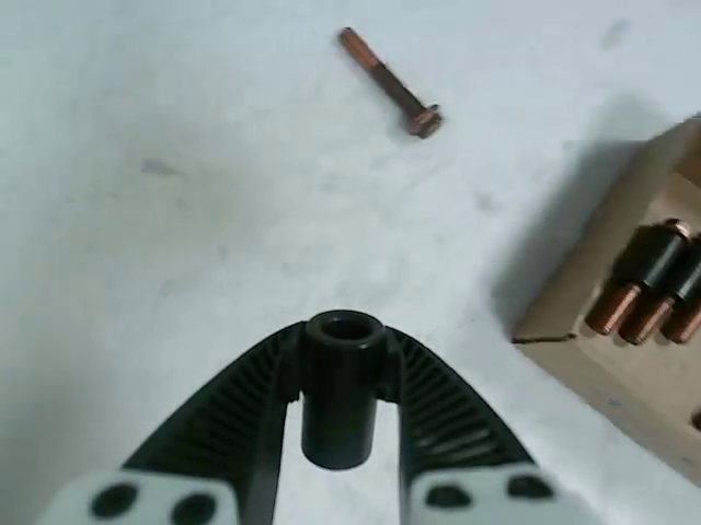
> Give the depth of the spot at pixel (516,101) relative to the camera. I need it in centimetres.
It's roughly 26.3cm from the lens.
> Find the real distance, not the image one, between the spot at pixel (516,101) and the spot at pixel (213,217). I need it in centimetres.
approx 16.7cm
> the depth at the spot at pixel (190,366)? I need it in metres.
It's about 0.221m away.
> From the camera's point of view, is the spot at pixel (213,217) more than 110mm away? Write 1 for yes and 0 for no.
1
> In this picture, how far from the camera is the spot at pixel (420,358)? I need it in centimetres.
About 11.4cm.
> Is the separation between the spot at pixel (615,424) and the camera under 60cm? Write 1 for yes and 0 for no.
1
